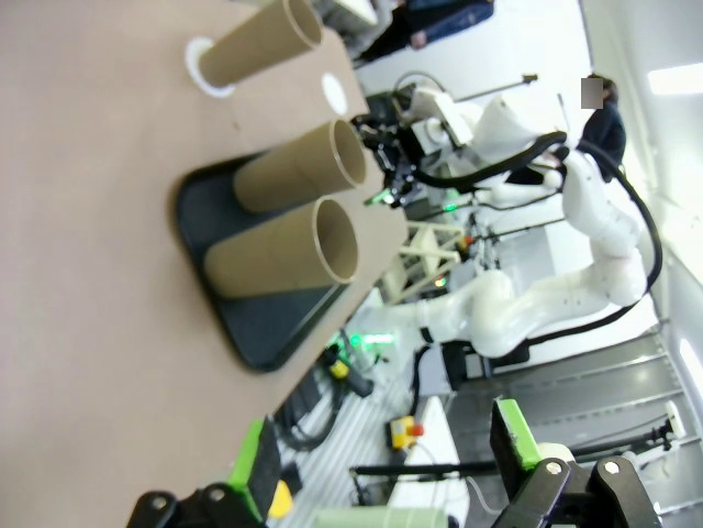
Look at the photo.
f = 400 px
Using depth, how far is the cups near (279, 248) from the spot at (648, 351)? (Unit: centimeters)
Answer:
It comes to 455.5 centimeters.
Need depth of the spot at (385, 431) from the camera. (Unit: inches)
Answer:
Roughly 42.2 inches from the viewpoint.
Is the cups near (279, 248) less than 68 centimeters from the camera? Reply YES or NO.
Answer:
YES
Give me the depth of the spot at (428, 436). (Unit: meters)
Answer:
The camera is 1.190 meters from the spot at (428, 436).
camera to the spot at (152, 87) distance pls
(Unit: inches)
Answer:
Around 15.4 inches.
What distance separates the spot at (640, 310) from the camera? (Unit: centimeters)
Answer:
Around 298.9 centimeters.
